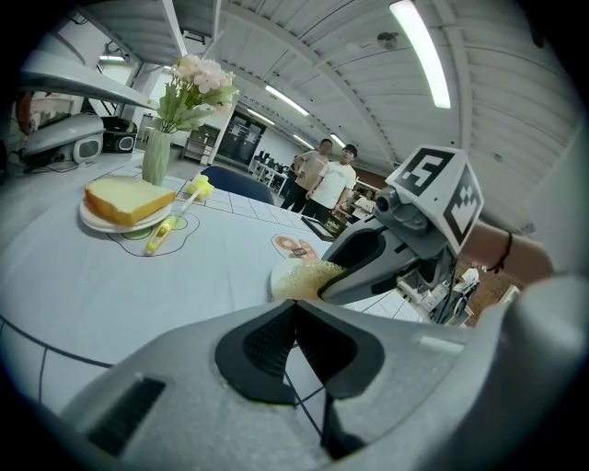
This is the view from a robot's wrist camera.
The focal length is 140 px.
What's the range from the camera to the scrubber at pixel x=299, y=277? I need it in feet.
The depth is 0.5ft.

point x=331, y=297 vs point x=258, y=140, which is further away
Point x=258, y=140 is more distant.

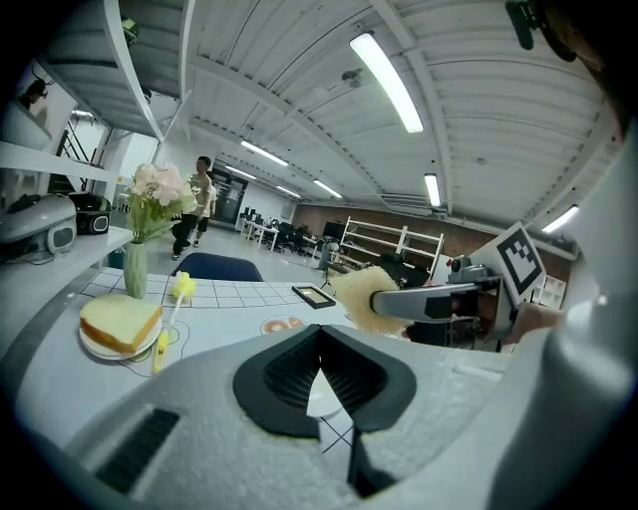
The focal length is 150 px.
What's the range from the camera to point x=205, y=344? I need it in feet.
The depth is 0.7ft.

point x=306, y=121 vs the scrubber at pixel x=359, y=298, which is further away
Point x=306, y=121 is more distant.

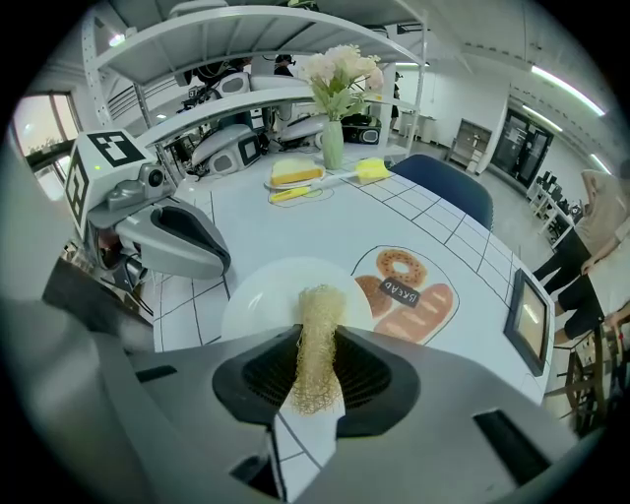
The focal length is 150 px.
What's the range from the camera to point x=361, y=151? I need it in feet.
The depth is 3.2ft.

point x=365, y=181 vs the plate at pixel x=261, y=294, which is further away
Point x=365, y=181 is more distant.

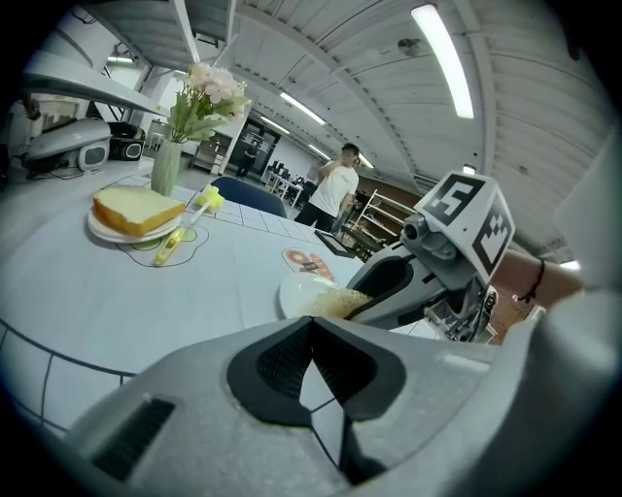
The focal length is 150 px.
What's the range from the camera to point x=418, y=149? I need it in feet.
The depth is 8.1ft.

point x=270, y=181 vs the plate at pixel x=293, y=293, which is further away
Point x=270, y=181 is more distant.

